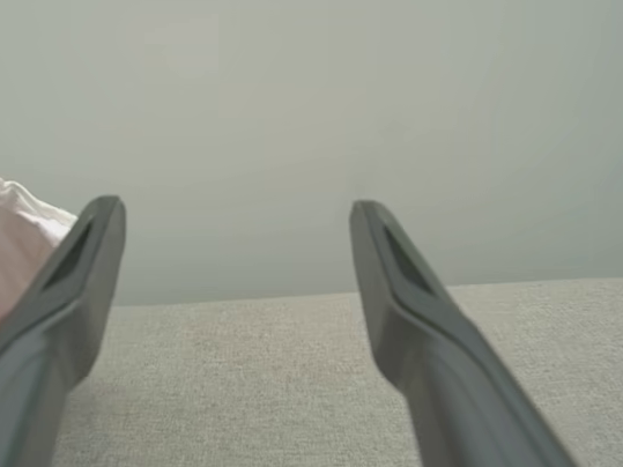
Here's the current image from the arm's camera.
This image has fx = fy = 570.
Who's farther from the camera here, the spot at (466, 234) or the spot at (250, 10)?
Options: the spot at (466, 234) | the spot at (250, 10)
the spot at (466, 234)
Which is the closer of the two, the spot at (305, 461) or the spot at (10, 101)?
Options: the spot at (305, 461) | the spot at (10, 101)
the spot at (305, 461)
I need to know which of the spot at (273, 142) and the spot at (104, 414) is farther from the camera.
Options: the spot at (273, 142) | the spot at (104, 414)
the spot at (273, 142)
What's the depth of the spot at (469, 349) in this frame?
Options: 38.0 cm | 8.1 cm | 17.6 cm
8.1 cm
what's the real distance the spot at (10, 101) to the spot at (104, 414)
Options: 115.8 cm | 56.9 cm | 81.2 cm | 39.9 cm
39.9 cm
